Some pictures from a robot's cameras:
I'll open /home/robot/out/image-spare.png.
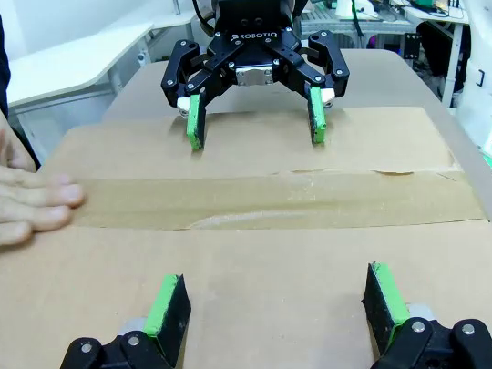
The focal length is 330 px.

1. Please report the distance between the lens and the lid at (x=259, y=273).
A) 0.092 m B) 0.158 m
B) 0.158 m
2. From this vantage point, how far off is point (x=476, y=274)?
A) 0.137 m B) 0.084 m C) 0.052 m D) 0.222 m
A) 0.137 m
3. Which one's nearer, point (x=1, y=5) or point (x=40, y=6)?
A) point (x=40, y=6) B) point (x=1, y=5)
B) point (x=1, y=5)
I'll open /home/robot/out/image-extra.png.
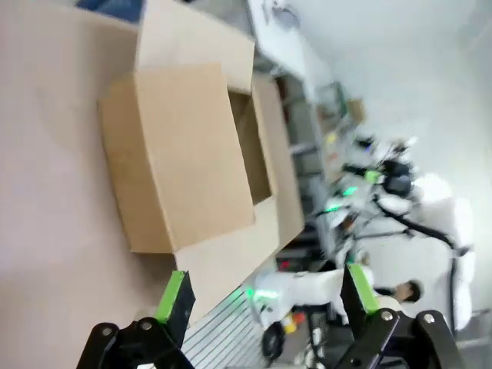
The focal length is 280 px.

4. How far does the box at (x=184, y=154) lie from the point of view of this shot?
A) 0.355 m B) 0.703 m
A) 0.355 m
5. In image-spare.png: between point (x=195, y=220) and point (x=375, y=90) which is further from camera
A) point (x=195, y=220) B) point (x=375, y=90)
B) point (x=375, y=90)
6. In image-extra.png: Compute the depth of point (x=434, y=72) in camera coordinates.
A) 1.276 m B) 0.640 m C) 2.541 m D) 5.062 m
C) 2.541 m
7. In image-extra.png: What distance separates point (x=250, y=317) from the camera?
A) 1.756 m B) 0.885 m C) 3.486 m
B) 0.885 m
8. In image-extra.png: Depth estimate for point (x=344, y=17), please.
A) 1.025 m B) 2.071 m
B) 2.071 m
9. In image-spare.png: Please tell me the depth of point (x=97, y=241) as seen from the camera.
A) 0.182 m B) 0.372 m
A) 0.182 m
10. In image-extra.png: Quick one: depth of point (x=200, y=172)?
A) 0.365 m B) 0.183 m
A) 0.365 m
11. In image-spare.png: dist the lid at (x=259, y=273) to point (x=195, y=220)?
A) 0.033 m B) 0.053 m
B) 0.053 m
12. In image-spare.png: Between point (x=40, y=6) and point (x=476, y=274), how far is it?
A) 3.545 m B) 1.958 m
B) 1.958 m
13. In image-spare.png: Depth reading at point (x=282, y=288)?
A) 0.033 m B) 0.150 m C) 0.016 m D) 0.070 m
B) 0.150 m
